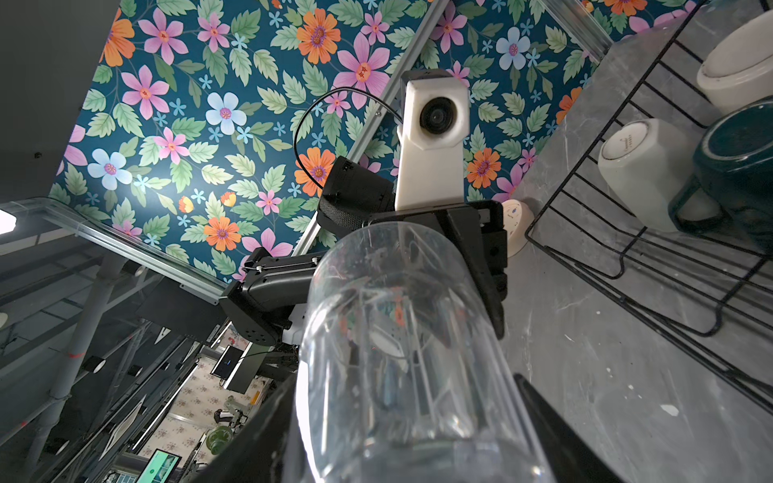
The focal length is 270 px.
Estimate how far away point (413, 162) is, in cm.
17.4
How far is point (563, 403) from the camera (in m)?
0.353
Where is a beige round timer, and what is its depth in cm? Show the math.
Location: (519, 217)
Edge pixels: (517, 200), (520, 249)
Size in pixels = sqrt((520 - 517)^2 + (249 - 200)^2) = 49 px
Actual size ≈ 10.3 cm
Depth = focal length * actual size / size in pixels = 270 * 10.3 / 49 = 56.8 cm
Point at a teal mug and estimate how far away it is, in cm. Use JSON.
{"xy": [718, 156], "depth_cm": 20.8}
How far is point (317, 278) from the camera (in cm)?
11.3
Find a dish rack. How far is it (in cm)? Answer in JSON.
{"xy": [661, 257], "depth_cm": 33.5}
